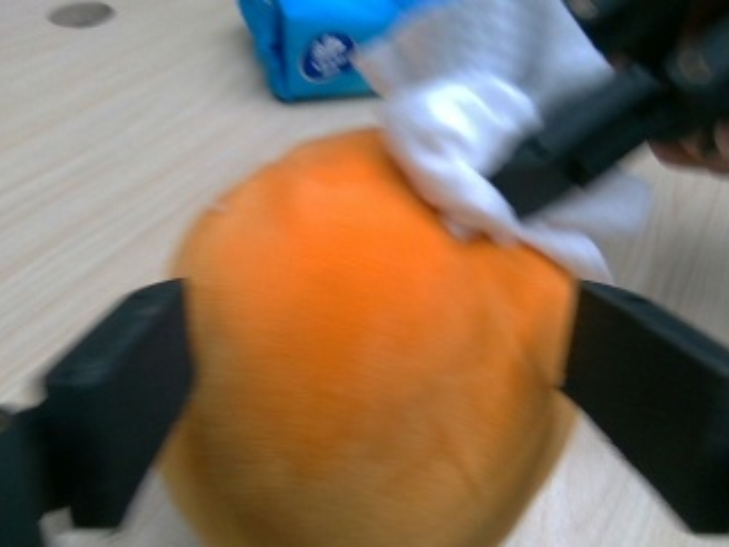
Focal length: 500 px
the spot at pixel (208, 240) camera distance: 10.4 centimeters
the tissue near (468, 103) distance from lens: 10.6 centimeters
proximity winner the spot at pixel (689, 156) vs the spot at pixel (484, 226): the spot at pixel (484, 226)
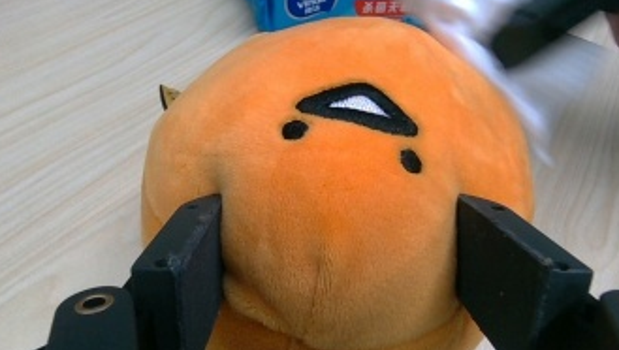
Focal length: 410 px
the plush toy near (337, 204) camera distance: 7.7 centimeters
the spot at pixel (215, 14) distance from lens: 32.7 centimeters
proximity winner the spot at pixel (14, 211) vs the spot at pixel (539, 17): the spot at pixel (539, 17)
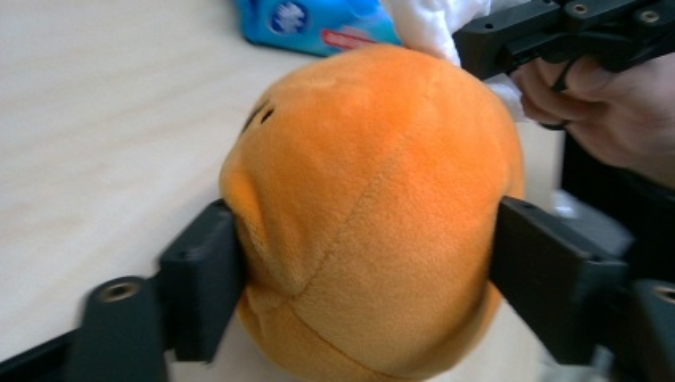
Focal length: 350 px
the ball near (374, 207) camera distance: 7.4 centimeters
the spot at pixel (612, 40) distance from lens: 12.4 centimeters
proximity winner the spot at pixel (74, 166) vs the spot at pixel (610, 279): the spot at pixel (610, 279)
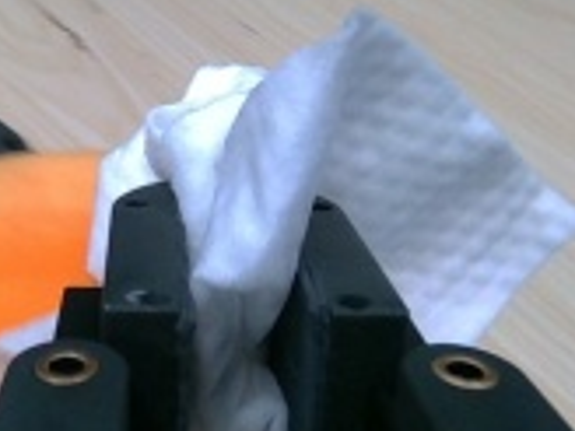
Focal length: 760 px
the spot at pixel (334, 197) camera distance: 10.8 centimeters
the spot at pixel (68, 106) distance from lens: 32.0 centimeters
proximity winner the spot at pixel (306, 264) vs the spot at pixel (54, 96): the spot at pixel (306, 264)
